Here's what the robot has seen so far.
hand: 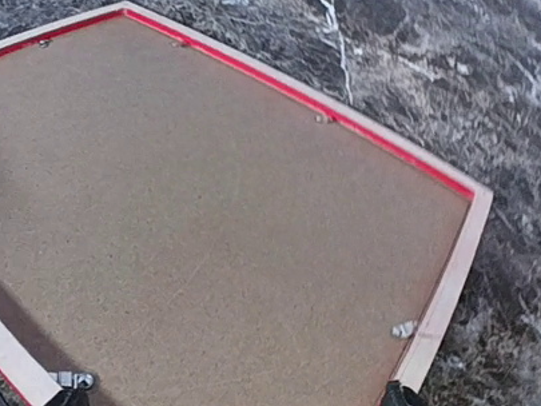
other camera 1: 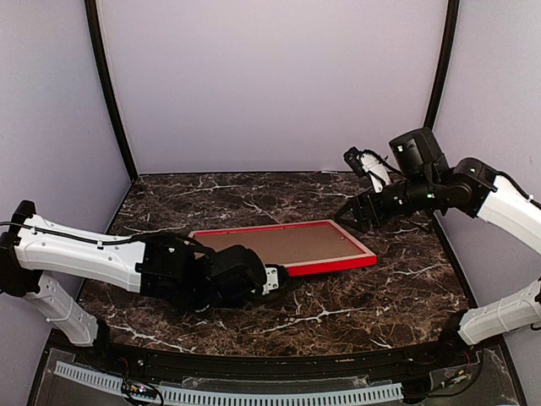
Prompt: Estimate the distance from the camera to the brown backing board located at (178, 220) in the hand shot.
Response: 267 mm.

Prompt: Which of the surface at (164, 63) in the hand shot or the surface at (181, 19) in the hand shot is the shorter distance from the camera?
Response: The surface at (164, 63) in the hand shot.

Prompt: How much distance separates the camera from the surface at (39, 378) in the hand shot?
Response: 173 mm.

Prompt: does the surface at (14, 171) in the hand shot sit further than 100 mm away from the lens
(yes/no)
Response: Yes.

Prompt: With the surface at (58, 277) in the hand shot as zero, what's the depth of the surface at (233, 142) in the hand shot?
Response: 112 mm.

